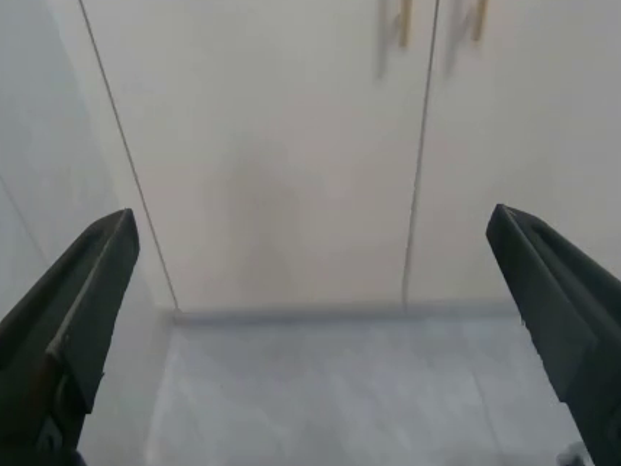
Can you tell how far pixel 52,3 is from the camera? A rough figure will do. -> 51 cm.
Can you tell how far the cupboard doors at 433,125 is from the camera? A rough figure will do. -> 61 cm.
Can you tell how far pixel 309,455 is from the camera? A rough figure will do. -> 74 cm.
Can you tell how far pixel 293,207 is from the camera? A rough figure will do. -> 69 cm.
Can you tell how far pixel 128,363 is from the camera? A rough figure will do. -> 70 cm.
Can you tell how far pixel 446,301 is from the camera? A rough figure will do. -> 82 cm.
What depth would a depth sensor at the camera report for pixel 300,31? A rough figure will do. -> 53 cm.
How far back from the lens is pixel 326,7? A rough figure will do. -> 52 cm.
